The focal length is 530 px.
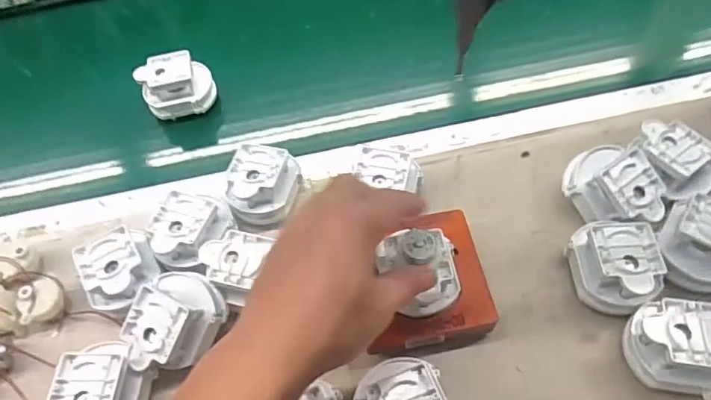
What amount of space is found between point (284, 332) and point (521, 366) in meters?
0.212

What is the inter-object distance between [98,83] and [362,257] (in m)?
0.730

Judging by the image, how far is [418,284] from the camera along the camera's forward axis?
0.336 meters

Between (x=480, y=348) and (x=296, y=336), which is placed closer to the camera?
(x=296, y=336)

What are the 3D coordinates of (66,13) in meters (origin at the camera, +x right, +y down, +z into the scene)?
(-0.399, -0.257, 0.729)

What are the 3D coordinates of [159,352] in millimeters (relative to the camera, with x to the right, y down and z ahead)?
(-138, 107, 372)

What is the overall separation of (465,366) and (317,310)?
17.6 centimetres

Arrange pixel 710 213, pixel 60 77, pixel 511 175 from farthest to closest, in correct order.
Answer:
1. pixel 60 77
2. pixel 511 175
3. pixel 710 213

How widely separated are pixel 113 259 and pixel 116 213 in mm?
97

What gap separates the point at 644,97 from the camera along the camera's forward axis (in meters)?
0.524

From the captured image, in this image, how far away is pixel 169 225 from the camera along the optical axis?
42.4cm

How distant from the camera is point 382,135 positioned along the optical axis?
0.536 m

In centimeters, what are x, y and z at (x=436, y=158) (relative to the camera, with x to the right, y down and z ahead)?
(7.6, -3.9, 49.7)

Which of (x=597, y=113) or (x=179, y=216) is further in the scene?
(x=597, y=113)

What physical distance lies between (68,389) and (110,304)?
0.250 ft

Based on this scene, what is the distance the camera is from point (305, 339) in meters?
0.263

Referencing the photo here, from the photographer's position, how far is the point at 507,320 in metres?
0.412

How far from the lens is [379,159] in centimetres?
44.3

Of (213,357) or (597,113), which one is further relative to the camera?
(597,113)

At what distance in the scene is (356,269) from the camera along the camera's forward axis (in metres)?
0.279

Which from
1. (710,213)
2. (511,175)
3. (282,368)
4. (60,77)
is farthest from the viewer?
(60,77)

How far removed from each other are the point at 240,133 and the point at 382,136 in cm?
16.3

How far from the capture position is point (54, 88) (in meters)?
0.844
